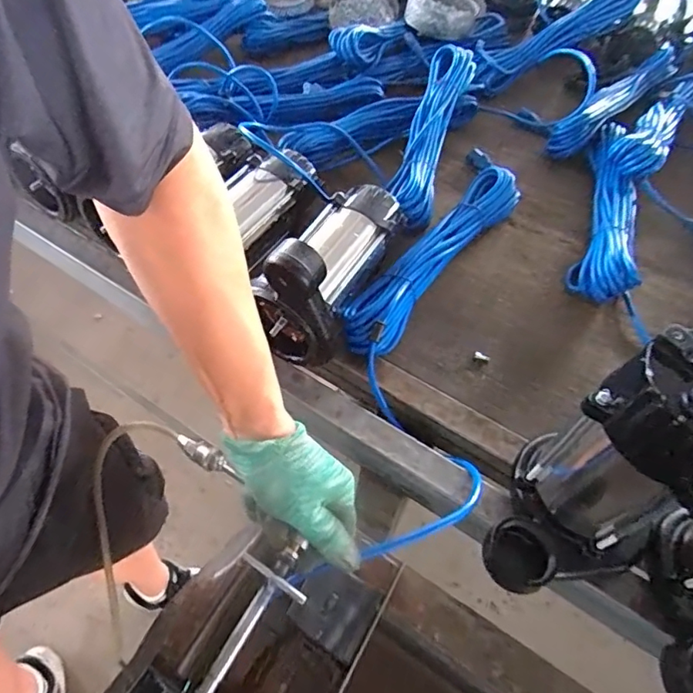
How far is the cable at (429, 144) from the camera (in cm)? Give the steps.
Opposite edges: (460, 46), (404, 225)
Actual span ≈ 28.2 cm
Apparent span = √((460 - 404)² + (225 - 46)²) = 188 px
Focal length ≈ 510 px
Depth = focal length · actual span / apparent span = 510 · 28.2 / 188 = 76.5 cm
